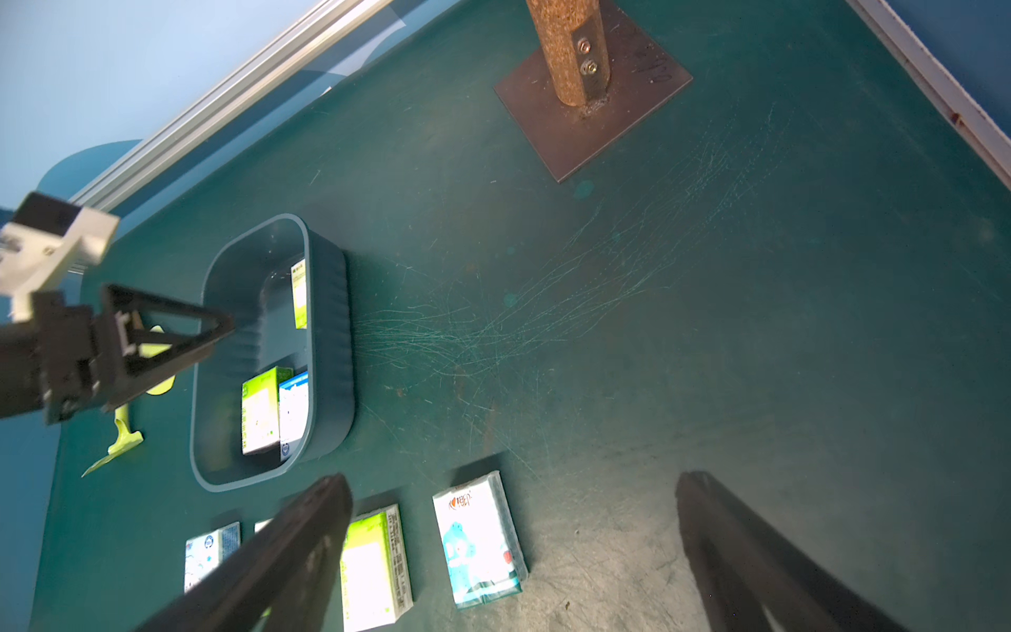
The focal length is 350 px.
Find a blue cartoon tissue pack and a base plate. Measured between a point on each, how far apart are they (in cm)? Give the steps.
Blue cartoon tissue pack: at (482, 551), depth: about 26.7 cm
Base plate: at (570, 135), depth: about 35.3 cm
Gap across the image: about 34.0 cm
Depth gap = 35.3 - 26.7 = 8.6 cm
Total distance = sqrt(gap across the image^2 + depth gap^2) = sqrt(34.0^2 + 8.6^2) = 35.1 cm
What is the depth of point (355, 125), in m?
0.48
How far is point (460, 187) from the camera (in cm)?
38.9
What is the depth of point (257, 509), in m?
0.39
